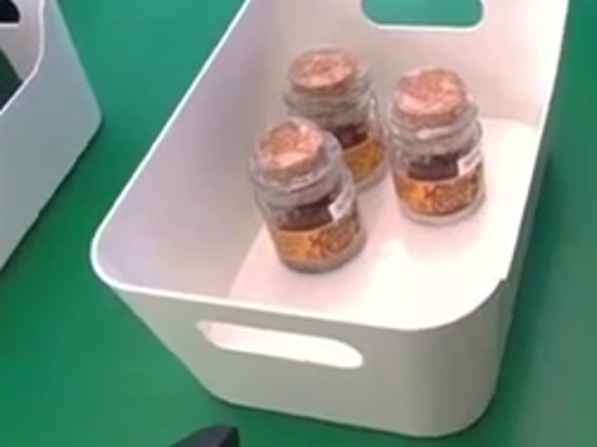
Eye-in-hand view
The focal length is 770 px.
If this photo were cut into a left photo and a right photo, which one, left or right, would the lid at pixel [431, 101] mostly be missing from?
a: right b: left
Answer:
b
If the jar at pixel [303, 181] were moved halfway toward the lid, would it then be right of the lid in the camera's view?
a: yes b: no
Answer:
b
